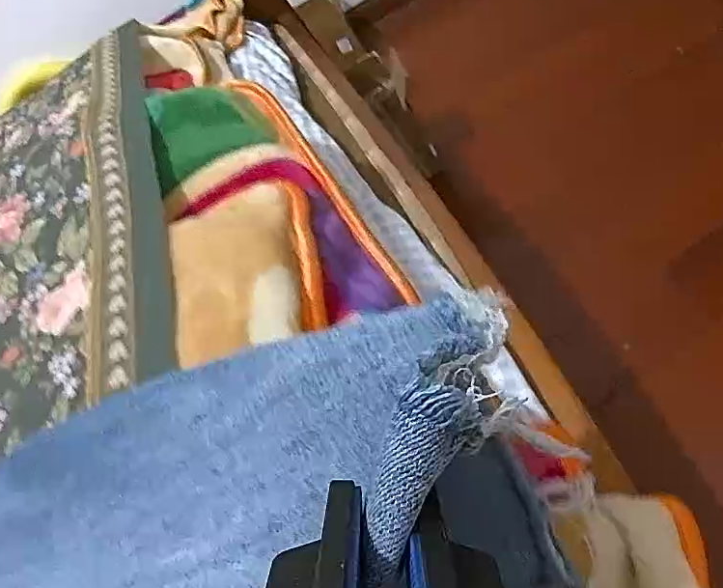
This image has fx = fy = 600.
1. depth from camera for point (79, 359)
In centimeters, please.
about 31.5 centimeters
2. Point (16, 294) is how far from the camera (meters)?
about 0.414 meters
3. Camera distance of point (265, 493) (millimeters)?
about 162 millimeters
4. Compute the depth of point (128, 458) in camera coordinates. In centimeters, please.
about 19.8 centimeters
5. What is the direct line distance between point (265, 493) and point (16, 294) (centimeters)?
about 35.5 centimeters
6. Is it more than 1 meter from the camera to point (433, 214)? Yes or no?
no
